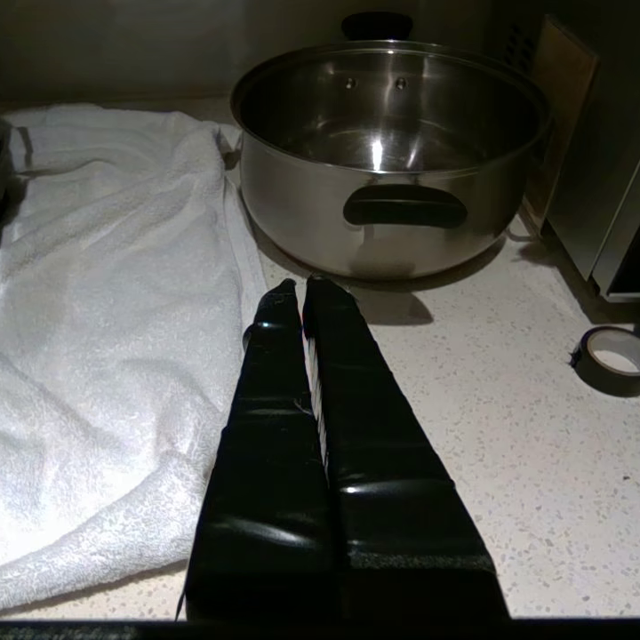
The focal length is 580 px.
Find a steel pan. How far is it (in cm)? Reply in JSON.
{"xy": [388, 151], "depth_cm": 56.1}
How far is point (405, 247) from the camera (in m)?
0.421
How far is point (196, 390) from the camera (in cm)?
37.4
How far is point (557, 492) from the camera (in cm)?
34.2
